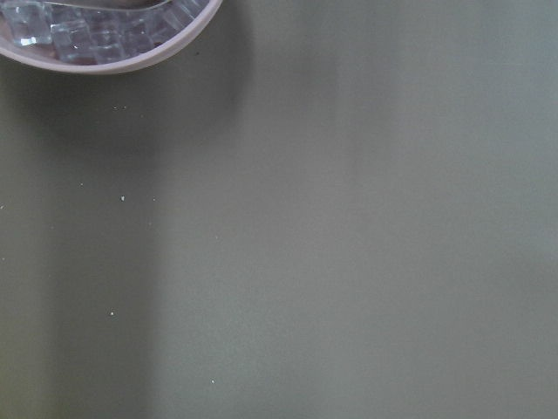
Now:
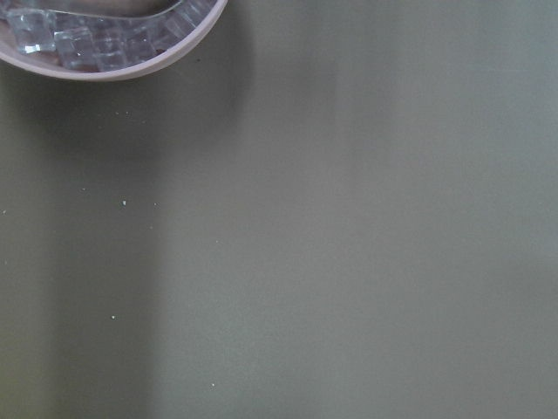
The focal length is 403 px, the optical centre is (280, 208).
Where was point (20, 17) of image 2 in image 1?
[15, 9]
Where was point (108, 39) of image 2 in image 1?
[105, 32]
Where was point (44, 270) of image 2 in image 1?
[42, 266]
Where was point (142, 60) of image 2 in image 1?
[140, 53]
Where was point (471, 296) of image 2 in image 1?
[473, 292]
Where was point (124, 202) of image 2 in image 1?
[122, 198]
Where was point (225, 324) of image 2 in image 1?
[225, 320]
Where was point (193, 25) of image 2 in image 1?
[192, 17]
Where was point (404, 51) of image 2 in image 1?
[406, 44]
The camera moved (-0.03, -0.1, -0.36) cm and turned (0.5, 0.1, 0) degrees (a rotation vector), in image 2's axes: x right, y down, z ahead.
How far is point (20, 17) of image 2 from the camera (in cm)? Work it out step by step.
Same point in image 1: (15, 9)
Lens distortion: small
Corrected for the turn = (15, 9) rotated by (-0.5, -0.1, 0) degrees = (15, 13)
Disparity in x = 15 − 20 = -5 px, too small to triangulate
Depth ≈ 26.0 cm
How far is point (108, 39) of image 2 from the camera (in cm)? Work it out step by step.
Same point in image 1: (105, 32)
Lens distortion: small
Corrected for the turn = (105, 32) rotated by (-0.5, -0.1, 0) degrees = (105, 36)
Disparity in x = 105 − 108 = -3 px, too small to triangulate
Depth ≈ 27.6 cm
